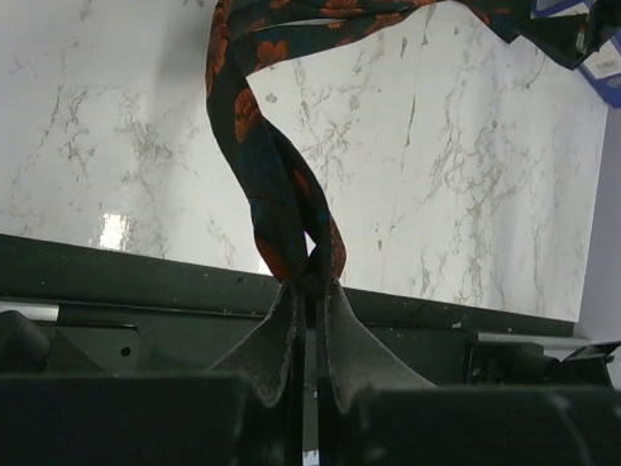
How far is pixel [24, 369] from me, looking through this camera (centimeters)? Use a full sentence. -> From the lens, pixel [24, 369] is about 17.3 centimeters away.
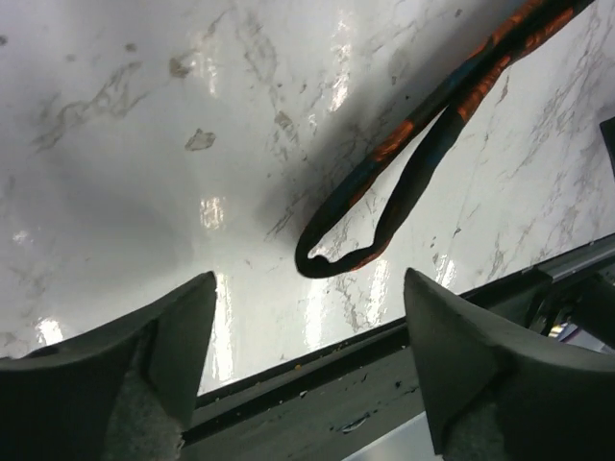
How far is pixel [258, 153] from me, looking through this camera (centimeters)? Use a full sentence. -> From the lens, pixel [258, 153] is about 15.1 centimeters away.
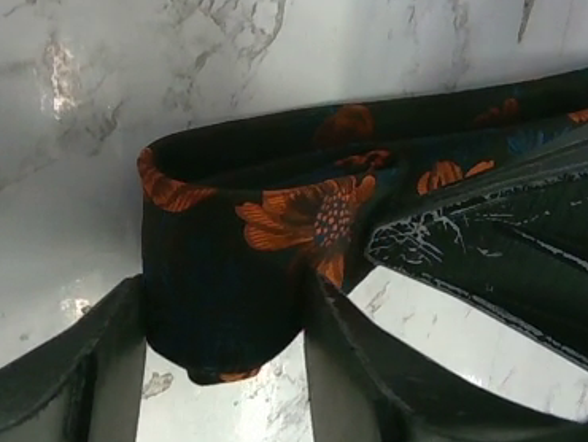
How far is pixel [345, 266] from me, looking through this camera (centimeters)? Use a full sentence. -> From the lens, pixel [345, 266] is about 17.3 centimeters away.
